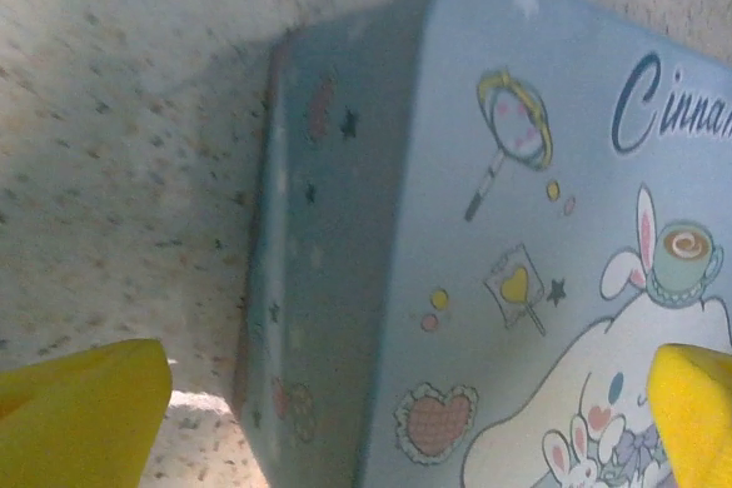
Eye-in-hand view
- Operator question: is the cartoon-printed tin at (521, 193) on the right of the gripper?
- yes
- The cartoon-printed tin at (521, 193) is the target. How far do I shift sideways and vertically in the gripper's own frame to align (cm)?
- 2.0 cm right / 3.2 cm up
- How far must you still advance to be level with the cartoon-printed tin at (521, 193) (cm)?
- 1.1 cm
